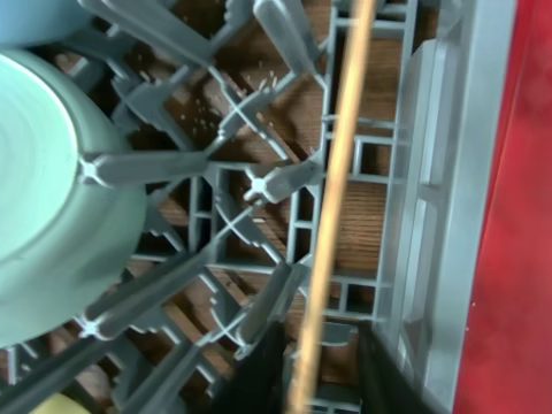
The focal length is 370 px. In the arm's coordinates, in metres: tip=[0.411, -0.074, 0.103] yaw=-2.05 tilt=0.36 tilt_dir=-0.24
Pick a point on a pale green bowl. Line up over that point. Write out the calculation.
Pale green bowl: at (47, 229)
Spot straight below the gripper: (338, 249)
Gap right in the image ≈ -0.089 m
Gap up in the image ≈ 0.022 m
Image right, in the arm's axes = (cos(yaw), sin(yaw)) = (cos(-2.05), sin(-2.05)) = (-0.461, -0.887)
Image up, in the arm's axes = (-sin(yaw), cos(yaw)) = (0.887, -0.461)
Move = gap right × image right + gap up × image up = -0.089 × (-0.461, -0.887) + 0.022 × (0.887, -0.461) = (0.061, 0.069) m
Target = tip + move = (0.411, -0.074) + (0.061, 0.069) = (0.472, -0.005) m
Length of the move = √(0.061² + 0.069²) = 0.092 m
Already lined up (within 0.02 m)? 0.092 ≥ 0.02, so no
